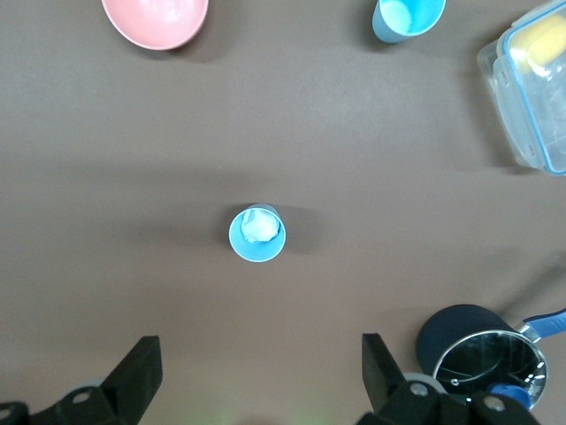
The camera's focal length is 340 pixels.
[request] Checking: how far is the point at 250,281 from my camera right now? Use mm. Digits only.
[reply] 564
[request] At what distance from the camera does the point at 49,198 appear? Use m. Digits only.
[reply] 0.535
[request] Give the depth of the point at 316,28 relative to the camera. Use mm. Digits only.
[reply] 470
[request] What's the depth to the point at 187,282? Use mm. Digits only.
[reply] 566
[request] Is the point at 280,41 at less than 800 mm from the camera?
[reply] Yes
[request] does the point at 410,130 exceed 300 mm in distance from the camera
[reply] Yes
